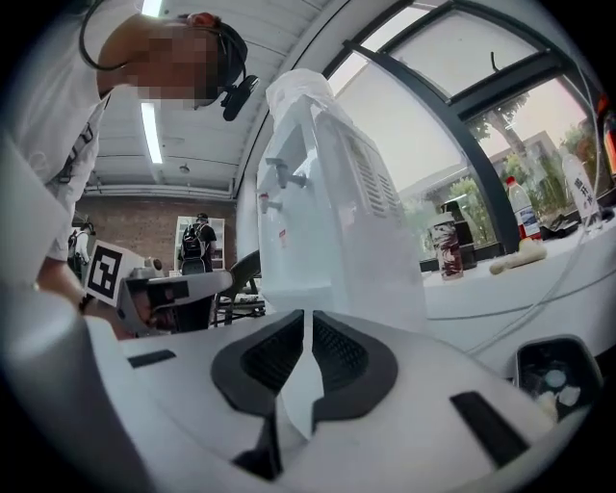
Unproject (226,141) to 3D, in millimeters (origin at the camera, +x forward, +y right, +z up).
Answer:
(2042, -1436, 1774)

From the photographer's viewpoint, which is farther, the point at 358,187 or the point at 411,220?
the point at 411,220

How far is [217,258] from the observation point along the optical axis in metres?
2.714

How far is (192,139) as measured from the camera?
1.757m

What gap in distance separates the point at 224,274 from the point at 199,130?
9.508 feet

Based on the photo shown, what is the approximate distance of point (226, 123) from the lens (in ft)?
5.670

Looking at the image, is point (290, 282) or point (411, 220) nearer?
point (290, 282)

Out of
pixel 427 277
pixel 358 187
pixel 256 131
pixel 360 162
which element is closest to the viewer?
pixel 358 187

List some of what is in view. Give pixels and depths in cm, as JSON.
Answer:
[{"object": "dispenser", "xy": [327, 222], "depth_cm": 17.1}]

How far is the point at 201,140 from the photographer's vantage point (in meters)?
1.846

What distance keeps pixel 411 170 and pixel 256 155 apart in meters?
2.473

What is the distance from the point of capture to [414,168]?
1.993 ft

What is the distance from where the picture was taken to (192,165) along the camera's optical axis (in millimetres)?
2277

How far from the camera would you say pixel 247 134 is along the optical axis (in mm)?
2038

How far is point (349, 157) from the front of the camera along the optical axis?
0.230m

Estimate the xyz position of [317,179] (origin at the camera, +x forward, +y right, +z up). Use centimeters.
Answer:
(18.6, 1.2, 8.4)

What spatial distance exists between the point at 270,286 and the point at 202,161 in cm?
328.1

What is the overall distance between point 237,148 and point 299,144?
2.867 m
